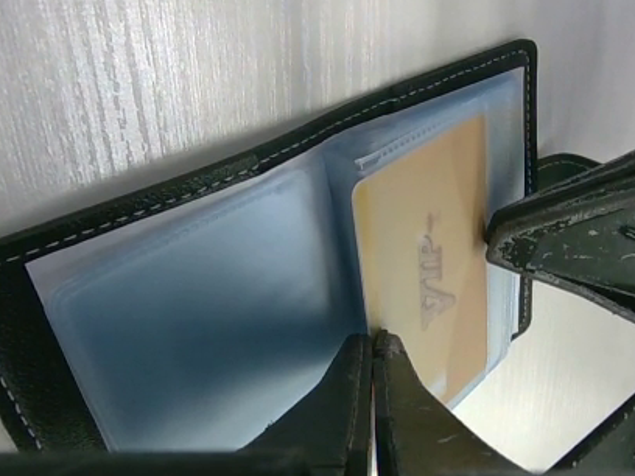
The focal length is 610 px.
How far away from the viewer does the spot at pixel (618, 101) sit?
A) 11.0 centimetres
B) 46.6 centimetres
C) 22.6 centimetres
D) 5.3 centimetres
C) 22.6 centimetres
Say which is more distant from the camera: the spot at pixel (106, 0) or the spot at pixel (506, 324).
A) the spot at pixel (106, 0)
B) the spot at pixel (506, 324)
B) the spot at pixel (506, 324)
how much further is the spot at pixel (604, 335) than the spot at pixel (470, 73) from the cam
A) 6.1 centimetres
B) 12.0 centimetres
B) 12.0 centimetres
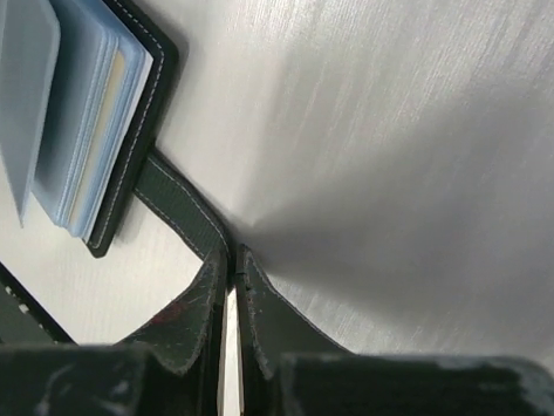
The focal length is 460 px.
How far away from the viewer does the spot at pixel (100, 122) sit?
A) 5.4 centimetres
B) 3.2 centimetres
C) 14.7 centimetres
D) 8.9 centimetres
C) 14.7 centimetres
Say which is more distant from the camera: the spot at pixel (291, 277) or the spot at pixel (282, 341).
A) the spot at pixel (282, 341)
B) the spot at pixel (291, 277)
B) the spot at pixel (291, 277)
how much further is the spot at pixel (380, 291) than the spot at pixel (541, 6) from the cam
A) 1.5 centimetres
B) 0.9 centimetres
C) 2.5 centimetres
D) 4.0 centimetres
D) 4.0 centimetres
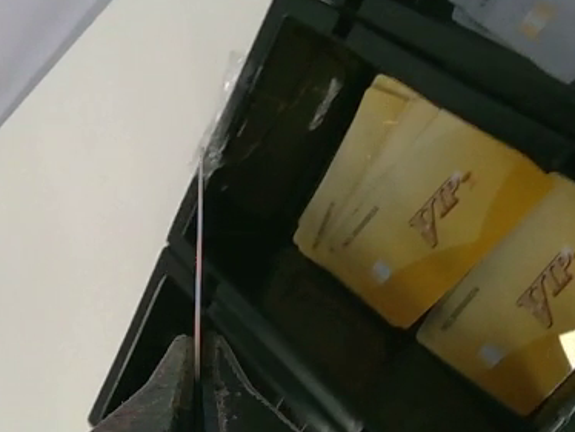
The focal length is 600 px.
How far away from the viewer does the spot at pixel (292, 99) sit?
A) 25.6 centimetres
B) 11.9 centimetres
A) 25.6 centimetres
Say which is more distant from the camera: the spot at pixel (392, 395) or the spot at pixel (34, 308).
A) the spot at pixel (392, 395)
B) the spot at pixel (34, 308)
B) the spot at pixel (34, 308)
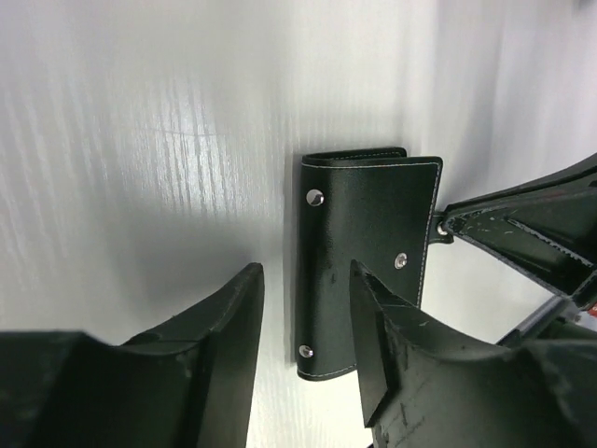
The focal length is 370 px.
How far away from the viewer does the spot at pixel (456, 165) sit?
A) 23.4 centimetres
B) 13.2 centimetres
A) 23.4 centimetres
Say which is more distant from the camera: the spot at pixel (460, 191) or the spot at pixel (235, 49).
A) the spot at pixel (460, 191)
B) the spot at pixel (235, 49)
A) the spot at pixel (460, 191)
